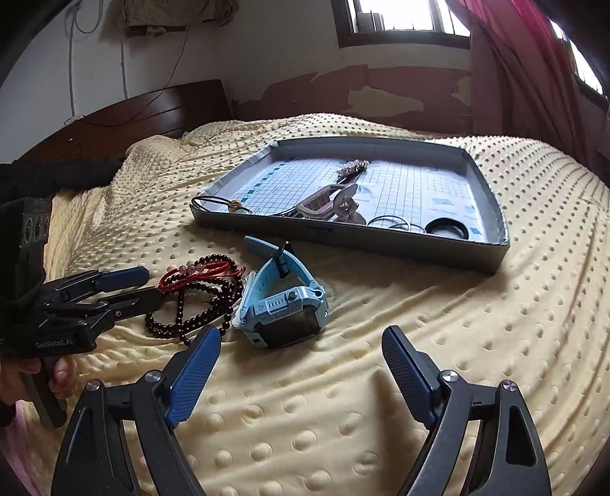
depth of the surface at (309,376)
=> 120 mm
camera distance: the surface at (380,148) less than the surface at (484,287)? Yes or no?
=> no
how far is the surface at (389,336) from the surface at (325,66) in real life
=> 1295 mm
Depth of the surface at (325,66) from the viewer?
=> 867 mm
How far does the surface at (492,243) lie from the point of view of this shot?
=> 134 mm
Is it the surface at (389,336) or the surface at (461,161) that's farther from the camera?
=> the surface at (461,161)
